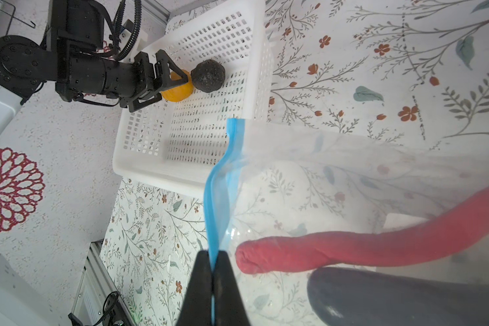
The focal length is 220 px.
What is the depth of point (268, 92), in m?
0.35
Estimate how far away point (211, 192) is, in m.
0.12
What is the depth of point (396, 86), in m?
0.25
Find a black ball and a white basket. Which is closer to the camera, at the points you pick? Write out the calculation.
Black ball: at (207, 74), depth ~ 39.6 cm
White basket: at (172, 141), depth ~ 51.8 cm
Depths: 39.6 < 51.8
Closer: black ball
